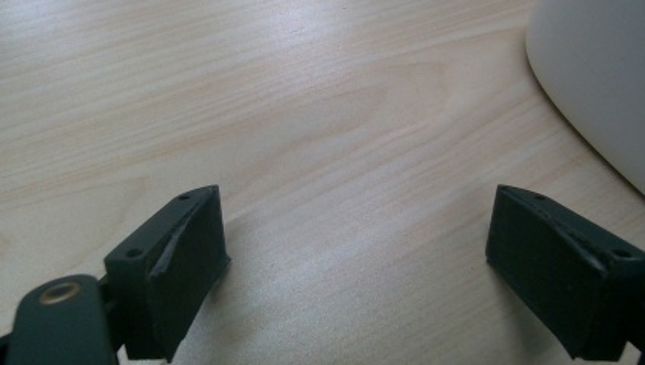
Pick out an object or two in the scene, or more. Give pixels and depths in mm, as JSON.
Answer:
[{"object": "bin", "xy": [594, 75], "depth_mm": 127}]

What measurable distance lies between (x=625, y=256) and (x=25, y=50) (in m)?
0.236

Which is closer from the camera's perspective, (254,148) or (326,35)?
(254,148)

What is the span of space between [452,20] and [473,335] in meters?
0.145

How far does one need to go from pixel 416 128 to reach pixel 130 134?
11.9 cm

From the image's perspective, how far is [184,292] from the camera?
73 millimetres

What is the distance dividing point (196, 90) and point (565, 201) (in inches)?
6.19

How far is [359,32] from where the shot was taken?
0.162 meters

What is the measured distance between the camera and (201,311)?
10.7 centimetres

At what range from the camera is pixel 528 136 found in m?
0.136

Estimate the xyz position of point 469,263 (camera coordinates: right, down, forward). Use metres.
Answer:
(0.051, 0.028, 0.114)

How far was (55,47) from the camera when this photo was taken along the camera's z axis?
0.159 meters

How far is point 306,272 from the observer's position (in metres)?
0.113

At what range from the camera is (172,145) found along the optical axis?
135mm

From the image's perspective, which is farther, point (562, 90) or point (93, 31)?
point (93, 31)

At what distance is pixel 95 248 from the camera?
0.382ft

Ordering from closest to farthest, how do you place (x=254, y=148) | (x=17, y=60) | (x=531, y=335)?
(x=531, y=335)
(x=254, y=148)
(x=17, y=60)

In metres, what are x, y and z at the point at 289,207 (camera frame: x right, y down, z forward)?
(-0.012, 0.009, 0.123)
